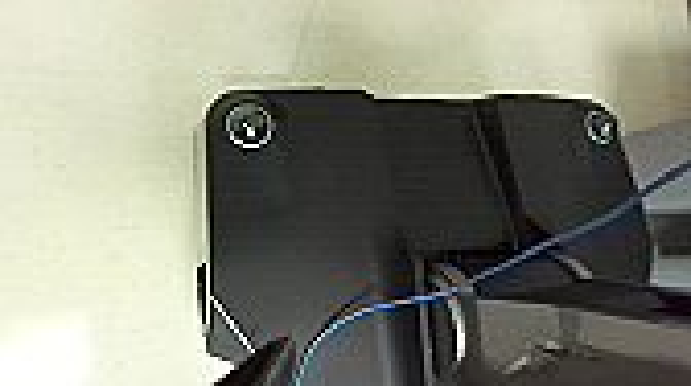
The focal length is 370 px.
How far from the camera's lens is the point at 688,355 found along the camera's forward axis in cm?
21.2

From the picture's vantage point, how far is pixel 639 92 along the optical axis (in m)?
1.044

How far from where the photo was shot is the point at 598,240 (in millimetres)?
549

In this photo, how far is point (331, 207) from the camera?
45.3cm

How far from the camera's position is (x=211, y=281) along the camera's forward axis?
1.342 feet

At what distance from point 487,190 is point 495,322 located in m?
0.256

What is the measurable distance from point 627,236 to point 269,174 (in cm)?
54.0

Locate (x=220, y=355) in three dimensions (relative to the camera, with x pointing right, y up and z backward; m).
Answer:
(-0.137, -0.178, -0.408)

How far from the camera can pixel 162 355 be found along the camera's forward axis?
63.9cm

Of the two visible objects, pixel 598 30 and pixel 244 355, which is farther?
pixel 598 30

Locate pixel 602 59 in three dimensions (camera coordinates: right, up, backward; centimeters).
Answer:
(70.4, 36.8, -102.2)

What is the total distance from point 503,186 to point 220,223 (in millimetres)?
395

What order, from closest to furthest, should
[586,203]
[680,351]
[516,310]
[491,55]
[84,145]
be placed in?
1. [680,351]
2. [516,310]
3. [586,203]
4. [84,145]
5. [491,55]

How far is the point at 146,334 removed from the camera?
0.638 m

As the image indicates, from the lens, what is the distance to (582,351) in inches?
9.94

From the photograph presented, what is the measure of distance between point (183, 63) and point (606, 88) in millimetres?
1067

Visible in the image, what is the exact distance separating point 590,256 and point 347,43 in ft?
2.025

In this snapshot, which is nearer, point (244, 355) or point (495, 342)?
point (495, 342)

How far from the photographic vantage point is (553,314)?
0.993ft

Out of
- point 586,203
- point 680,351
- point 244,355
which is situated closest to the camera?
point 680,351

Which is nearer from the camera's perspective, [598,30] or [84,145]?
[84,145]

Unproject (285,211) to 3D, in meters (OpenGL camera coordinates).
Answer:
(-0.070, -0.022, -0.441)

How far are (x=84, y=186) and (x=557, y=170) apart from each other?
0.774 meters
